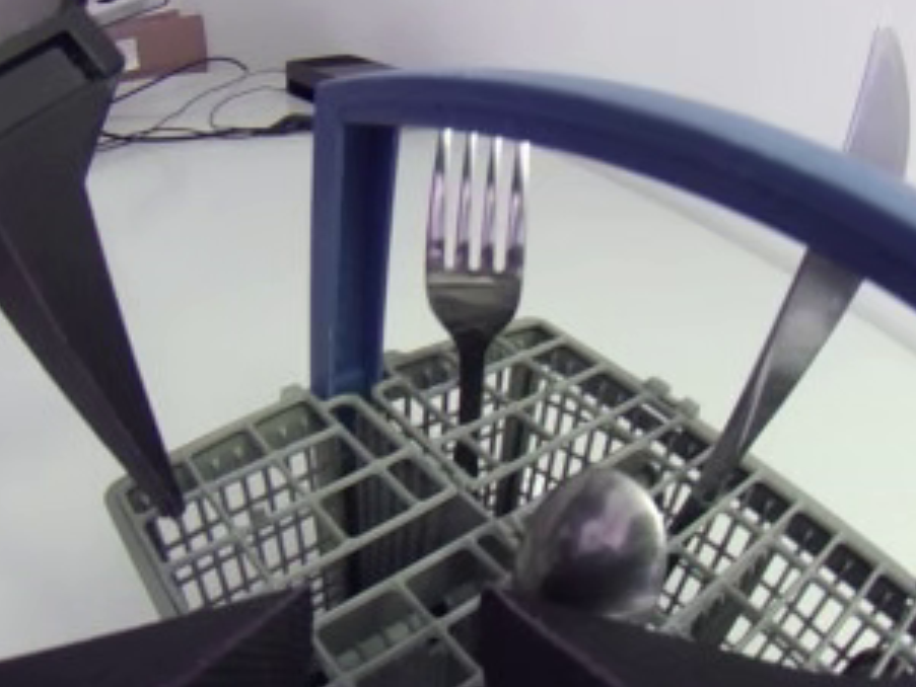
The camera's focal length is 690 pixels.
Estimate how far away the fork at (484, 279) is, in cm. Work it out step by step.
Physical span ≈ 2.2 cm
Edge pixels: (428, 276), (519, 281)
Span in pixels = √((519 − 428)² + (281 − 276)²) = 91 px
Distance = focal length × physical span ÷ span in pixels = 690 × 2.2 ÷ 91 = 16.7 cm
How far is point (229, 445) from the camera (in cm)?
17.5
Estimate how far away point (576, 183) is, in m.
0.69
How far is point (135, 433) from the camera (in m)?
0.12
